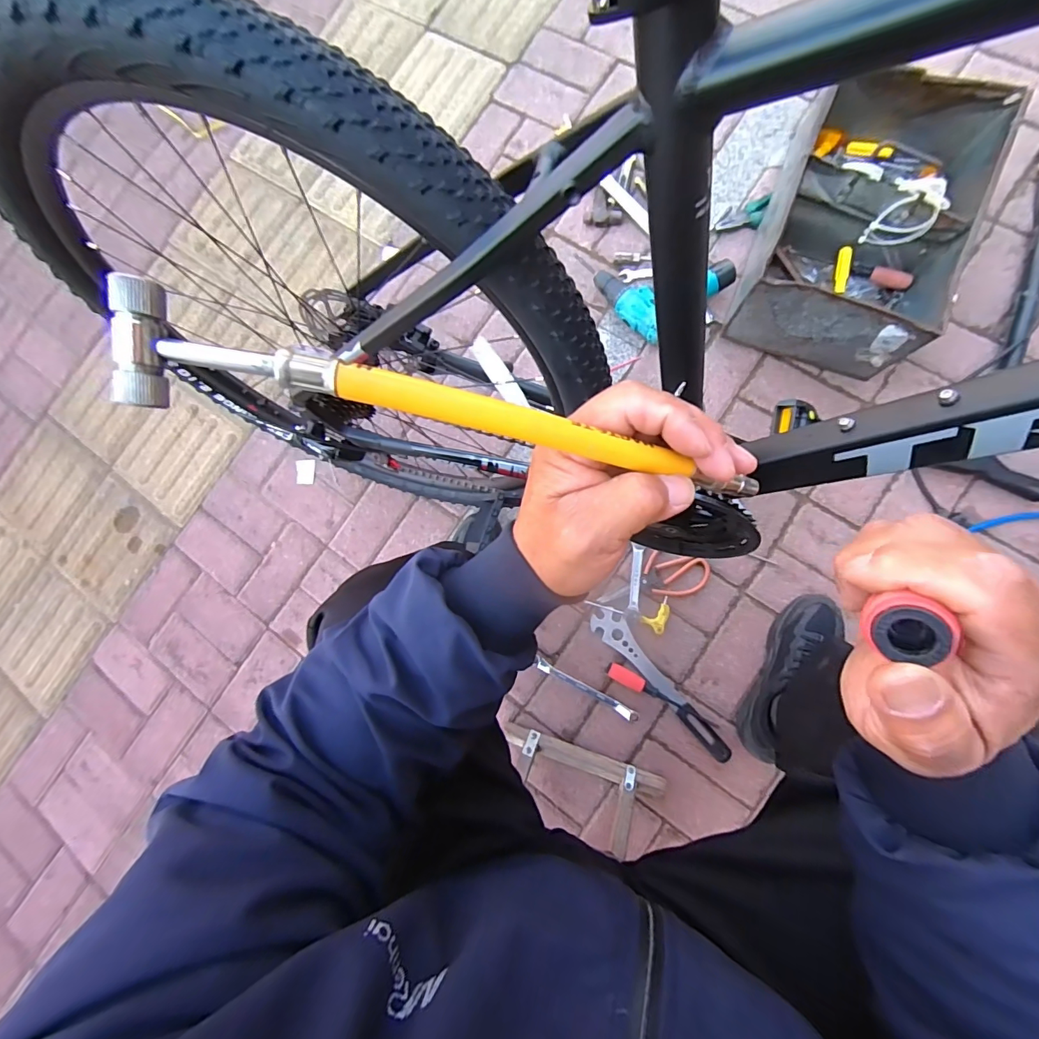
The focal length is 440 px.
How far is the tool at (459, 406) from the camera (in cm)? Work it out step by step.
Edge pixels: (111, 373), (755, 480)
Physical span across the line of sight ≈ 29.4 cm
Span in the image = sqrt((755 - 111)^2 + (480 - 373)^2) = 653 px
Depth = focal length * physical span / span in the image = 440 * 29.4 / 653 = 19.8 cm
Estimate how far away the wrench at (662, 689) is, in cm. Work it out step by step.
Edge pixels: (593, 607), (729, 759)
Physical span across the line of sight ≈ 36.3 cm
Span in the image = sqrt((729 - 593)^2 + (759 - 607)^2) = 204 px
Depth = focal length * physical span / span in the image = 440 * 36.3 / 204 = 78.3 cm
